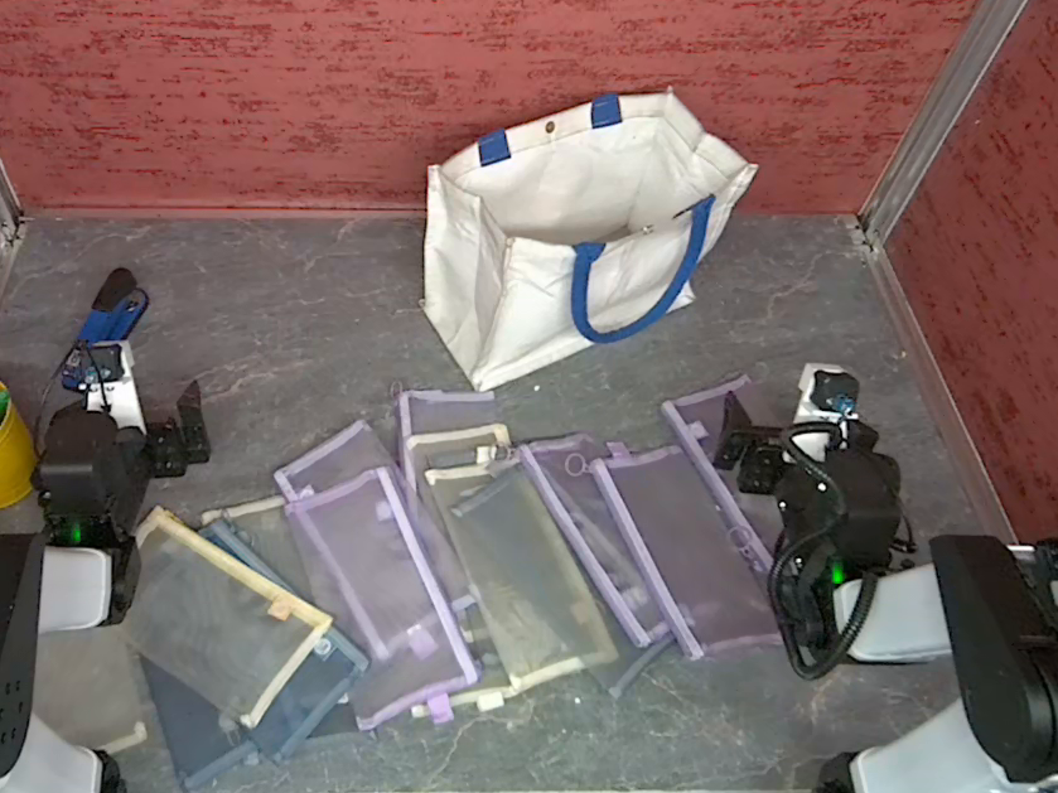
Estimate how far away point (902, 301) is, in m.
1.217
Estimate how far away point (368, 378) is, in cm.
106.2
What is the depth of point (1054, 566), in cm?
54.0
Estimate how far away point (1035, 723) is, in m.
0.456
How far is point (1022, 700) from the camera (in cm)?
46.4
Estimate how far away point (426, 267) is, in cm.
106.5
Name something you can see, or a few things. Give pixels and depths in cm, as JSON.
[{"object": "beige mesh pouch", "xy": [539, 615], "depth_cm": 85.0}, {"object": "beige trim mesh pouch", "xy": [230, 634], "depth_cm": 88.4}, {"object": "small purple pouch", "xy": [696, 419], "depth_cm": 102.2}, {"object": "dark blue mesh pouch", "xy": [208, 746], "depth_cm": 80.6}, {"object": "white canvas tote bag", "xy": [595, 219], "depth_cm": 114.4}]
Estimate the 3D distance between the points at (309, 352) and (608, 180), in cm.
41.0
